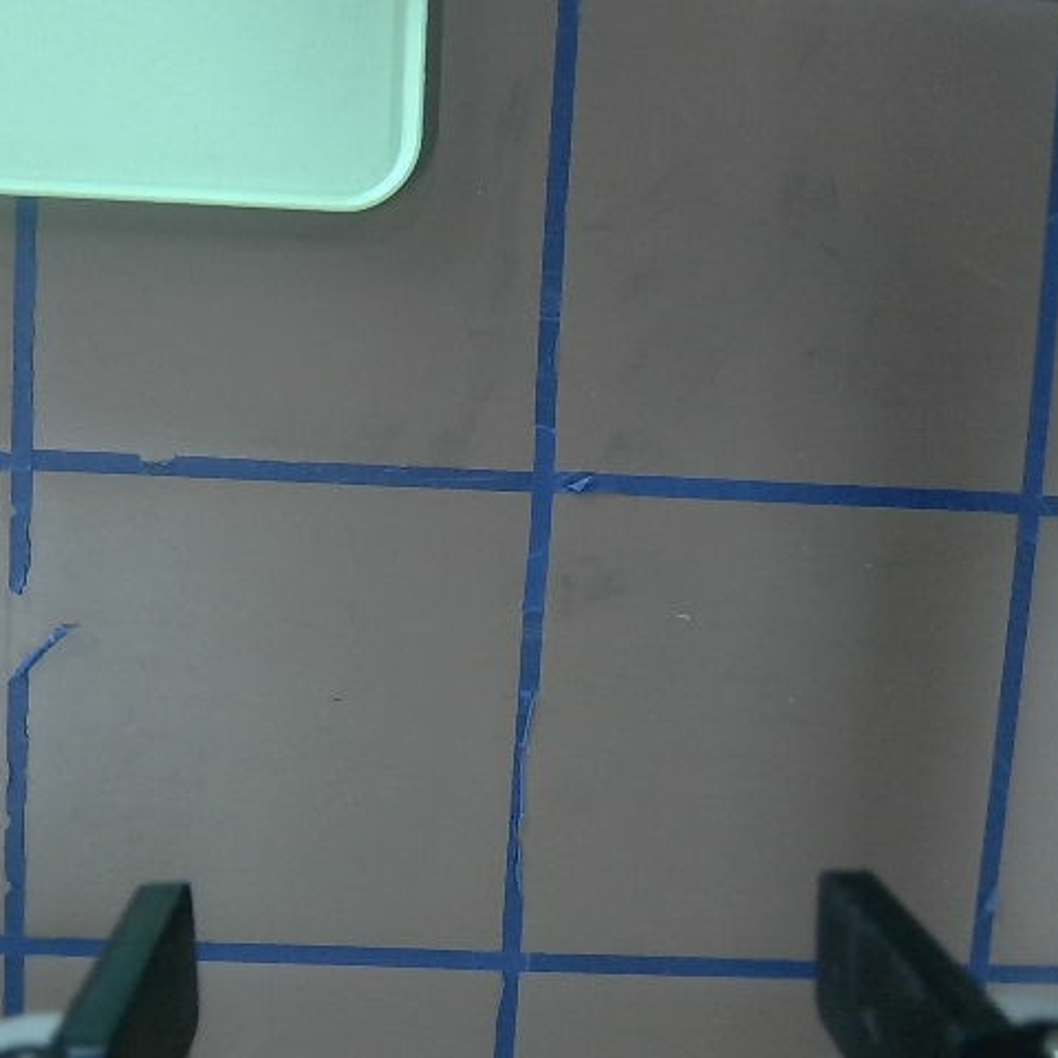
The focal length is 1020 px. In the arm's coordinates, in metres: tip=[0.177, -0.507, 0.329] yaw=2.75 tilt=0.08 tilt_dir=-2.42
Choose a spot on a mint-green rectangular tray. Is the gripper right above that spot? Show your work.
Mint-green rectangular tray: at (42, 89)
Where the gripper would land: (431, 632)
Offset right in the image ≈ -0.166 m
Offset up in the image ≈ 0.251 m
Image right, in the arm's axes = (cos(yaw), sin(yaw)) = (cos(2.75), sin(2.75)) = (-0.924, 0.382)
Image up, in the arm's axes = (-sin(yaw), cos(yaw)) = (-0.382, -0.924)
Move = offset right × image right + offset up × image up = -0.166 × (-0.924, 0.382) + 0.251 × (-0.382, -0.924) = (0.058, -0.295) m
Goal = tip + move = (0.177, -0.507) + (0.058, -0.295) = (0.235, -0.802) m
Length of the move = √(0.058² + (-0.295)²) = 0.301 m
Lined up (within 0.02 m)? 0.301 ≥ 0.02, so no
